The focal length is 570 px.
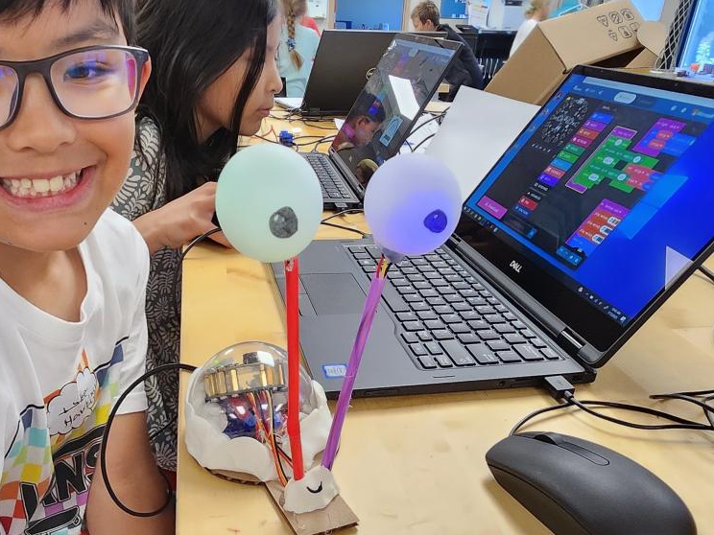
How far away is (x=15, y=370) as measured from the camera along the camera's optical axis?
19.3 inches

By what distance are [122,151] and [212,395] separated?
0.24 meters

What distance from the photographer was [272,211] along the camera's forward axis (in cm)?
32

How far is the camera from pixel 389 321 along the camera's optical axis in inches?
25.9

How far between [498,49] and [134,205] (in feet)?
9.53

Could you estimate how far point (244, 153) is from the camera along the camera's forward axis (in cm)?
33

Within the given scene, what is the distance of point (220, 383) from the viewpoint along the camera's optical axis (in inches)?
19.5

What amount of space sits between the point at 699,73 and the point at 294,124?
5.46 ft

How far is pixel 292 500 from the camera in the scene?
1.36 ft

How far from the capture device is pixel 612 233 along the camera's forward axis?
662 mm

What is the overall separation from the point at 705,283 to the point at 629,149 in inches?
12.4

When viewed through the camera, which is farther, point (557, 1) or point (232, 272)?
point (557, 1)

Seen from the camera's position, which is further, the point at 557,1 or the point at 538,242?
the point at 557,1

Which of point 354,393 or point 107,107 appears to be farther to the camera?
point 354,393

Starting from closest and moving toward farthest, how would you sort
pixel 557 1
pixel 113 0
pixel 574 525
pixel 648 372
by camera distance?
pixel 574 525 → pixel 113 0 → pixel 648 372 → pixel 557 1

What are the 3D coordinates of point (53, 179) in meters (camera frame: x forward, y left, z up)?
(0.46, 0.26, 0.08)

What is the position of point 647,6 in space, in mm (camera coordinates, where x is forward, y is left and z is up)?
(6093, -2786, 2541)

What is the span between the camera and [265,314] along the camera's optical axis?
2.28 ft

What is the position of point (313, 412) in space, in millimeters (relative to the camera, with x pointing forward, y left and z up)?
(482, 39, -125)

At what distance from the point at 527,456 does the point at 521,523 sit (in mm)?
50

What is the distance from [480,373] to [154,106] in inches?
29.0

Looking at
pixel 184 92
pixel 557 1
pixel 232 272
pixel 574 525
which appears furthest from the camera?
pixel 557 1

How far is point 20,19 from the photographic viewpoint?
420 mm
